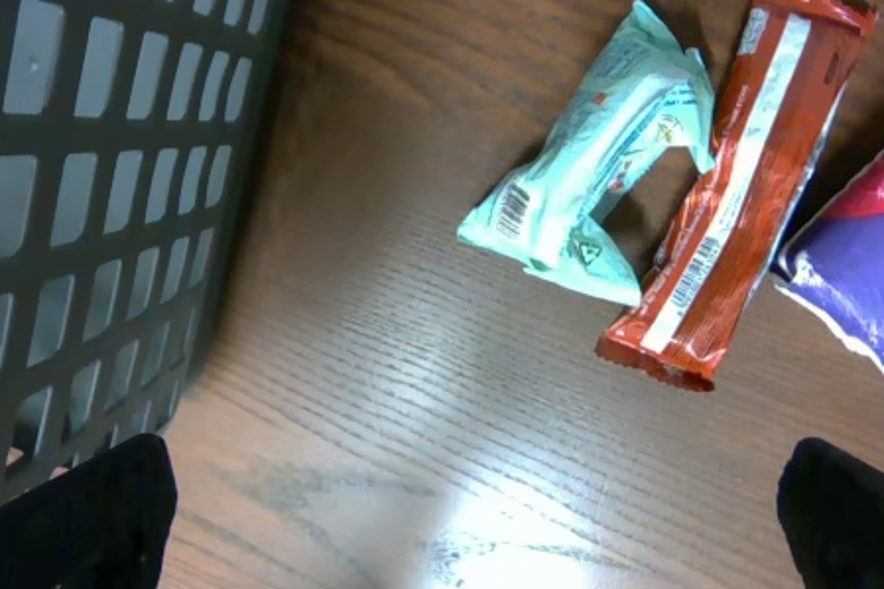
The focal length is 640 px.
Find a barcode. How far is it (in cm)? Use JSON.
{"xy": [516, 197], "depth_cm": 26.0}
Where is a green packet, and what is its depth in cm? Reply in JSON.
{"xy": [638, 109], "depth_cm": 23.9}
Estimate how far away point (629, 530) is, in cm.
31.2
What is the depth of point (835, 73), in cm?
24.4
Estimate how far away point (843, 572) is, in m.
0.08
